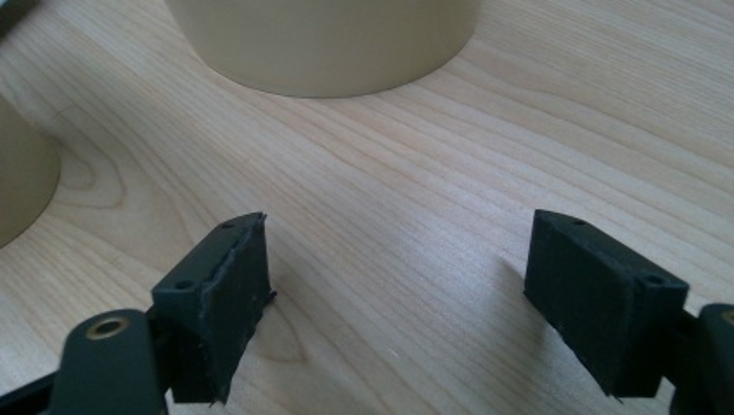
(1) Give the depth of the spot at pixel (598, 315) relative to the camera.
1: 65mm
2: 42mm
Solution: 1
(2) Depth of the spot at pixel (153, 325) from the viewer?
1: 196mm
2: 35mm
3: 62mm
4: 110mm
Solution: 3
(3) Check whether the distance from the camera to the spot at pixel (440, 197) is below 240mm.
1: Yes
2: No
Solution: 1
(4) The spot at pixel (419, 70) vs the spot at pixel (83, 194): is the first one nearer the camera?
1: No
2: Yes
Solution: 1
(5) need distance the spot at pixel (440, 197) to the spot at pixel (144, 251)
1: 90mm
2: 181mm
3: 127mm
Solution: 1
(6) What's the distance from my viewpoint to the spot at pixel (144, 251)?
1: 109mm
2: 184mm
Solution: 1
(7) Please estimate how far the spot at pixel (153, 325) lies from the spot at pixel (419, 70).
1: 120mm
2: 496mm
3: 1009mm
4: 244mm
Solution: 1
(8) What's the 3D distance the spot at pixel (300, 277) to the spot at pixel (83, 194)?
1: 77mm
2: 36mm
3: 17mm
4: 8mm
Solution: 1
